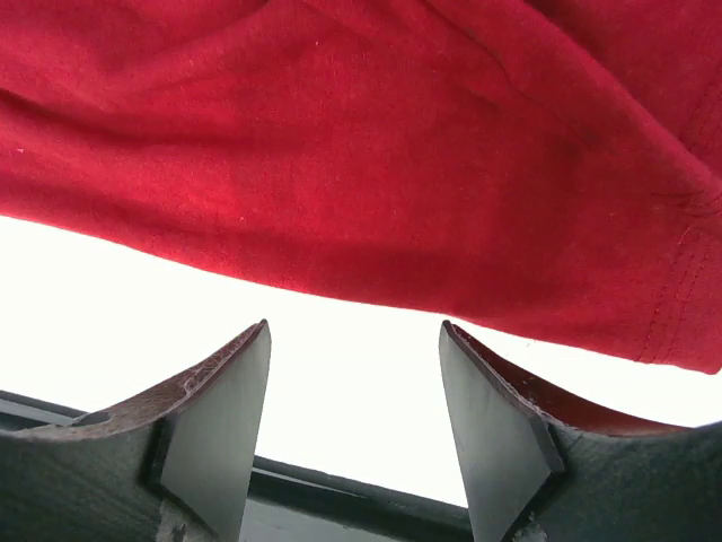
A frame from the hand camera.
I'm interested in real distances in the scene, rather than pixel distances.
The segment joining point (91, 61) and point (448, 177) has a length of 13.8 cm.
Measured from the camera, point (251, 44) is 14.7 cm away.
The camera is separated from point (298, 213) by 17.1 cm.
